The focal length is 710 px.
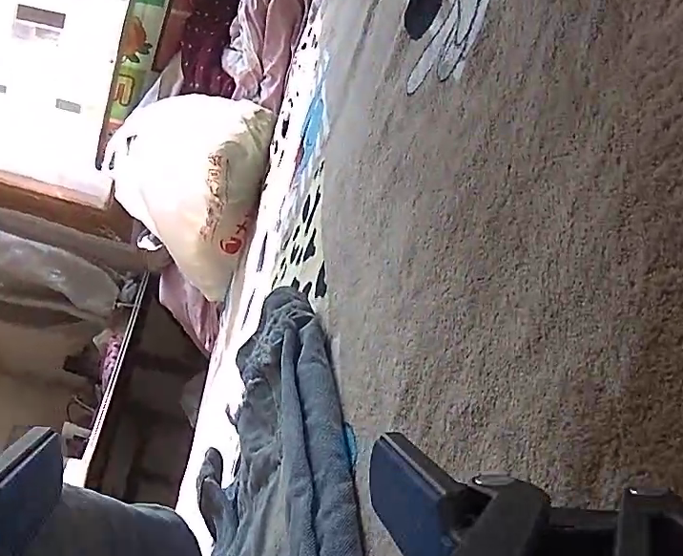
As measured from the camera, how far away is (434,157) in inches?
11.95

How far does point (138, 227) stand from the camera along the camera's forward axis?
6.758 ft

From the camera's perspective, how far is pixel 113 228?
2.069 meters

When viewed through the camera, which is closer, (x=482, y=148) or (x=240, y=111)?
(x=482, y=148)

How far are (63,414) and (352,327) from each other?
2.276 metres

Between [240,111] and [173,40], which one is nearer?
[240,111]

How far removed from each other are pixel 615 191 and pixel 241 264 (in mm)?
1032

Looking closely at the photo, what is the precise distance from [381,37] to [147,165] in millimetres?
917

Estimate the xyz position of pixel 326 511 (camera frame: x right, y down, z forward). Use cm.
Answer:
(-0.4, 9.2, 27.1)

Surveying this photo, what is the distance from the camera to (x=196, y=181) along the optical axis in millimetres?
1225

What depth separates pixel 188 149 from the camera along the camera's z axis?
1236 mm

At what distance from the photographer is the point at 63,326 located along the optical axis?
216.4 cm

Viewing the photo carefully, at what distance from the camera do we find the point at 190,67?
1546mm

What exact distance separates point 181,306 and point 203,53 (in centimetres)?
57.3

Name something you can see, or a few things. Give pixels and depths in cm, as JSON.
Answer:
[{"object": "jeans", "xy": [291, 491], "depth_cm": 30.0}]

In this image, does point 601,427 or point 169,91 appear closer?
point 601,427

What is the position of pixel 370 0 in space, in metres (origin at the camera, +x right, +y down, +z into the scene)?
(0.031, -0.236, 0.580)

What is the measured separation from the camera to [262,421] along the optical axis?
414 mm
